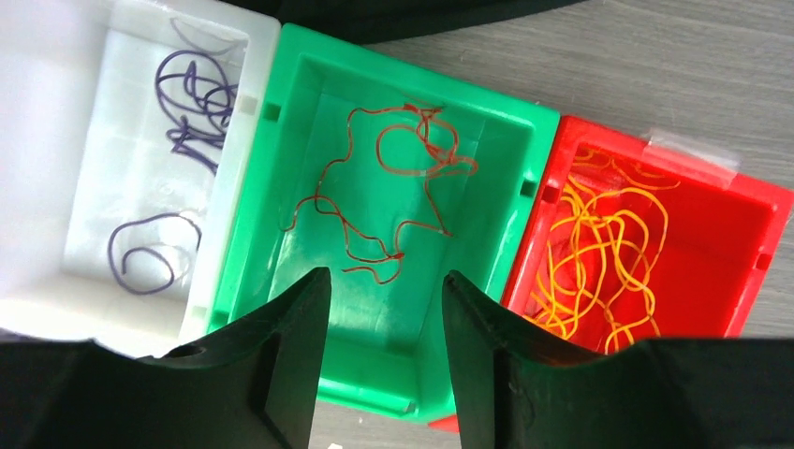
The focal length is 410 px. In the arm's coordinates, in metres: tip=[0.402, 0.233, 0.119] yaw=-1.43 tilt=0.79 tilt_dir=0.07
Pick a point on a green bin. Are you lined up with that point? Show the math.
Green bin: at (430, 325)
Where the gripper would land if lowered vertically: (375, 245)
Gap right in the image: about 0.032 m
Gap up in the image: about -0.047 m
Image right, in the arm's axes = (cos(yaw), sin(yaw)) = (cos(-1.43), sin(-1.43)) = (0.140, -0.990)
Image up, in the arm's axes = (-sin(yaw), cos(yaw)) = (0.990, 0.140)
Move = gap right * image right + gap up * image up = 0.032 * (0.140, -0.990) + (-0.047) * (0.990, 0.140) = (-0.042, -0.038) m
Target = tip + move = (0.402, 0.233) + (-0.042, -0.038) = (0.360, 0.195) m
Distance to move = sqrt((-0.042)^2 + (-0.038)^2) = 0.057 m
Lined up (within 0.02 m)? 0.057 >= 0.02, so no
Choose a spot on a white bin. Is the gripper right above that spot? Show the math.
White bin: at (85, 187)
Where the gripper would land if lowered vertically: (375, 245)
Gap right in the image: about -0.167 m
Gap up in the image: about 0.036 m
Image right, in the arm's axes = (cos(yaw), sin(yaw)) = (cos(-1.43), sin(-1.43)) = (0.140, -0.990)
Image up, in the arm's axes = (-sin(yaw), cos(yaw)) = (0.990, 0.140)
Move = gap right * image right + gap up * image up = -0.167 * (0.140, -0.990) + 0.036 * (0.990, 0.140) = (0.012, 0.170) m
Target = tip + move = (0.402, 0.233) + (0.012, 0.170) = (0.414, 0.403) m
Distance to move = sqrt(0.012^2 + 0.170^2) = 0.170 m
Lined up (within 0.02 m)? 0.170 >= 0.02, so no
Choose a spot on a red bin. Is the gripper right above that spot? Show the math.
Red bin: at (731, 271)
Where the gripper would land if lowered vertically: (375, 245)
Gap right in the image: about 0.172 m
Gap up in the image: about -0.006 m
Image right, in the arm's axes = (cos(yaw), sin(yaw)) = (cos(-1.43), sin(-1.43)) = (0.140, -0.990)
Image up, in the arm's axes = (-sin(yaw), cos(yaw)) = (0.990, 0.140)
Move = gap right * image right + gap up * image up = 0.172 * (0.140, -0.990) + (-0.006) * (0.990, 0.140) = (0.018, -0.171) m
Target = tip + move = (0.402, 0.233) + (0.018, -0.171) = (0.420, 0.062) m
Distance to move = sqrt(0.018^2 + (-0.171)^2) = 0.172 m
Lined up (within 0.02 m)? 0.172 >= 0.02, so no
